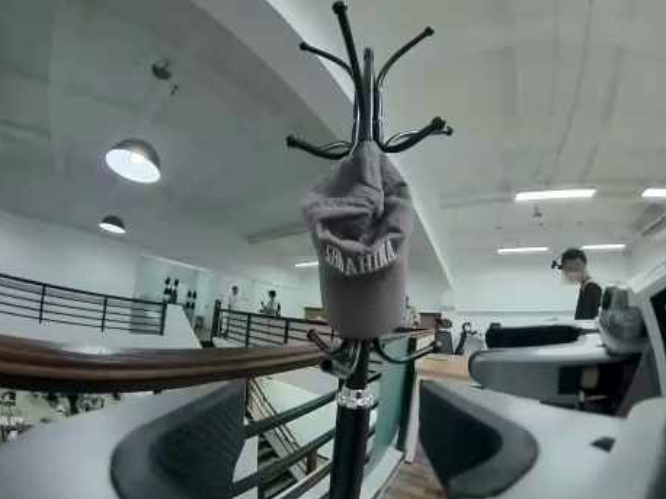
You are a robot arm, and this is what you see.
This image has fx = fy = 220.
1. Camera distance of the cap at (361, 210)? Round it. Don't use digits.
Nine inches.
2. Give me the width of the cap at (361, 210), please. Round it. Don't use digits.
Four inches.
